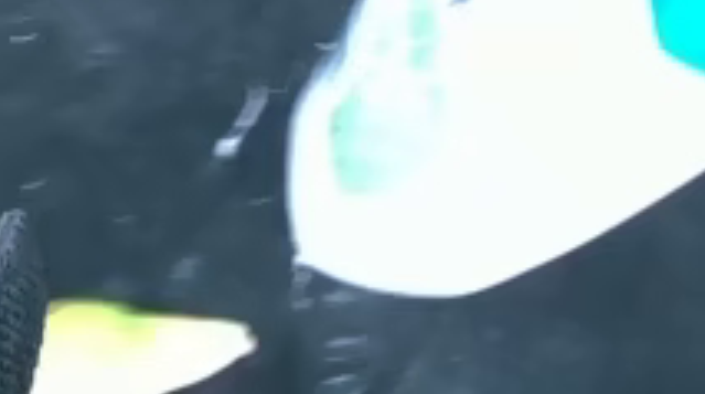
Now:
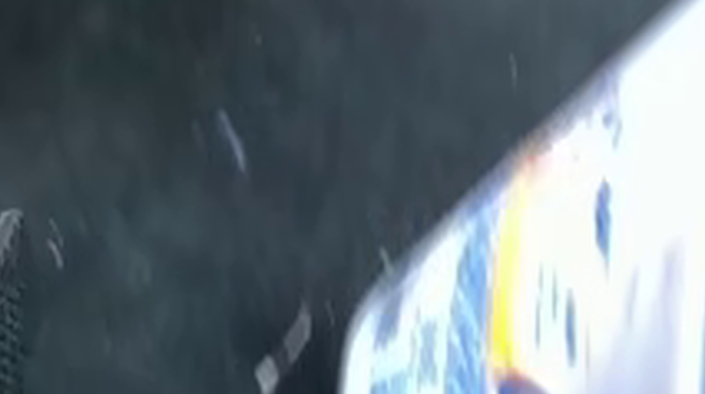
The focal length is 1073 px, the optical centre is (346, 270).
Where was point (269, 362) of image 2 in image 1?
[225, 141]
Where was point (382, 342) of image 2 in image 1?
[332, 73]
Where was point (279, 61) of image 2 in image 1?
out of view
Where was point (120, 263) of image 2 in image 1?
[83, 45]
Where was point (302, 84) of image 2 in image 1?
out of view
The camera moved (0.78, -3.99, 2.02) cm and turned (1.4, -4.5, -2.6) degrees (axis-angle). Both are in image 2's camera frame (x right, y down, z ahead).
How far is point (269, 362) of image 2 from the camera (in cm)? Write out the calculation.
In image 1: (225, 141)
Lens distortion: small
Corrected for the turn = (225, 141) rotated by (-1.4, 4.5, 2.6) degrees = (315, 165)
Parallax in y = 165 − 362 = -197 px
Pixels from centre = 165 − 270 = -105 px
Depth = (focal length × move down − pixels from centre × move ahead) / parallax = (1073 × (-3.99) − (-105) × 2.02) / (-197) = (-4281.27 − (-212.1)) / (-197) = -4069.17 / (-197) = 20.7 cm
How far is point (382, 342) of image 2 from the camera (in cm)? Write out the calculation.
In image 1: (332, 73)
Lens distortion: small
Corrected for the turn = (332, 73) rotated by (-1.4, 4.5, 2.6) degrees = (425, 101)
Parallax in y = 101 − 342 = -241 px
Pixels from centre = 101 − 270 = -169 px
Depth = (focal length × move down − pixels from centre × move ahead) / parallax = (1073 × (-3.99) − (-169) × 2.02) / (-241) = (-4281.27 − (-341.38)) / (-241) = -3939.89 / (-241) = 16.3 cm
